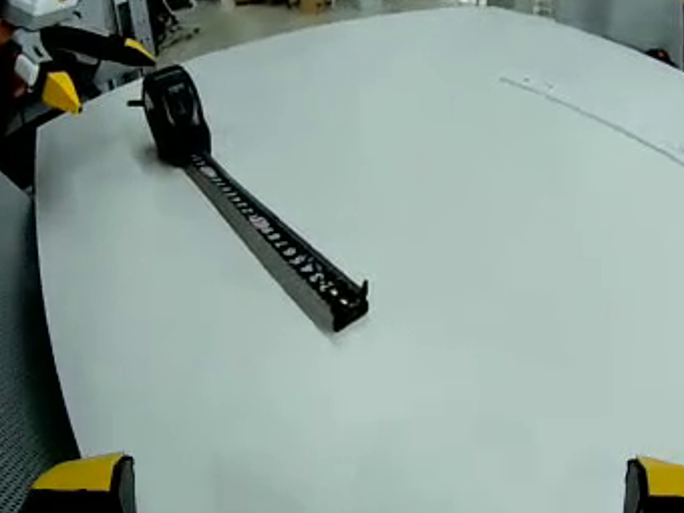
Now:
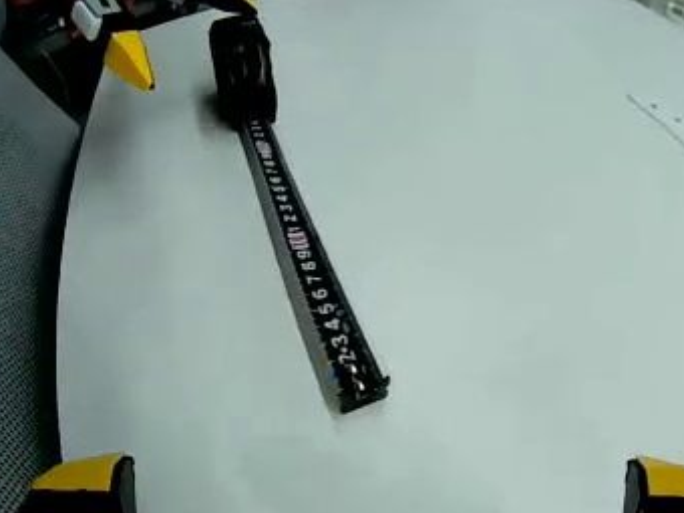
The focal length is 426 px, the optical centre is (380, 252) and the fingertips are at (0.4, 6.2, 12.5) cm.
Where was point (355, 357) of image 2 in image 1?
[332, 284]
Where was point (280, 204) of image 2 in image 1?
[236, 203]
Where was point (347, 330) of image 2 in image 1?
[320, 270]
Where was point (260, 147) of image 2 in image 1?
[204, 171]
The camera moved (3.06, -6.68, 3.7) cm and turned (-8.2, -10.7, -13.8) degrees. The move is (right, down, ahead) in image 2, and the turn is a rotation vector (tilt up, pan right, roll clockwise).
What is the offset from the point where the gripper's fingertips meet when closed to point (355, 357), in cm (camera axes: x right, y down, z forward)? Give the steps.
Match in image 1: (332, 284)
Lens distortion: small
Without the rotation = (332, 284) rotated by (8.2, 10.7, 13.8) degrees = (412, 221)
Parallax in y = 221 − 357 = -136 px
Pixels from centre = 221 − 252 = -31 px
Depth = (focal length × move down − pixels from centre × move ahead) ÷ parallax = (426 × (-6.68) − (-31) × 3.7) ÷ (-136) = (-2845.68 − (-114.7)) ÷ (-136) = -2730.98 ÷ (-136) = 20.1 cm
Right of the camera = (x − centre x) × depth ÷ focal length = (355 − 380) × 20.1 ÷ 426 = -1.2 cm
Down from the camera = (y − centre y) × depth ÷ focal length = (357 − 252) × 20.1 ÷ 426 = 5.0 cm
Offset = (right, down, depth) − fingertips = (-1.2, 5.0, 20.1) − (0.4, 6.2, 12.5) = (-1.6, -1.2, 7.6) cm
Between the fingers? no
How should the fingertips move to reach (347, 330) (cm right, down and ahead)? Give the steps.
Match in image 1: (320, 270)
Lens distortion: small
Without the rotation = (320, 270) rotated by (8.2, 10.7, 13.8) degrees = (404, 204)
Parallax in y = 204 − 330 = -126 px
Pixels from centre = 204 − 252 = -48 px
Depth = (focal length × move down − pixels from centre × move ahead) ÷ parallax = (426 × (-6.68) − (-48) × 3.7) ÷ (-126) = (-2845.68 − (-177.6)) ÷ (-126) = -2668.08 ÷ (-126) = 21.2 cm
Right of the camera = (x − centre x) × depth ÷ focal length = (347 − 380) × 21.2 ÷ 426 = -1.6 cm
Down from the camera = (y − centre y) × depth ÷ focal length = (330 − 252) × 21.2 ÷ 426 = 3.9 cm
Offset = (right, down, depth) − fingertips = (-1.6, 3.9, 21.2) − (0.4, 6.2, 12.5) = (-2.0, -2.3, 8.7) cm
Between the fingers? no
